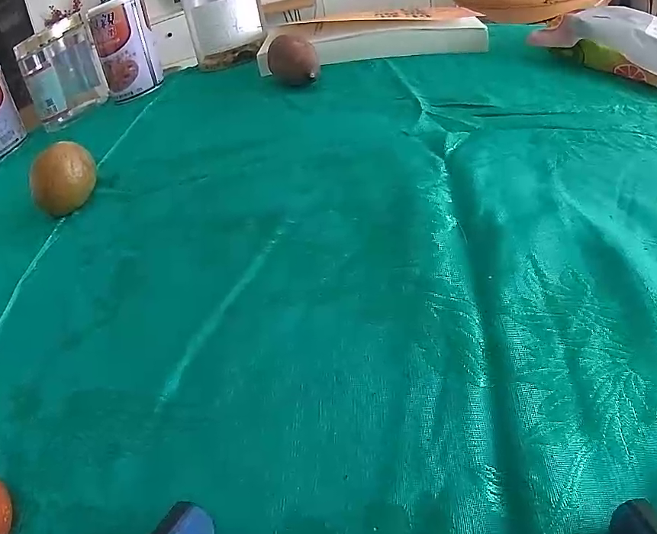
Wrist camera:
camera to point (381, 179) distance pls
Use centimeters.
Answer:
22.6 centimeters.
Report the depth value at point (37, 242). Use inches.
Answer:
10.6 inches.
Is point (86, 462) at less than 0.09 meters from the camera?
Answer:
No.
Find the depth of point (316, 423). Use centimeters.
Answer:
13.1 centimeters.
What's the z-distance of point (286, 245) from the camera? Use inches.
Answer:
7.8 inches.
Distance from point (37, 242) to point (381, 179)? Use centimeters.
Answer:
22.2 centimeters.
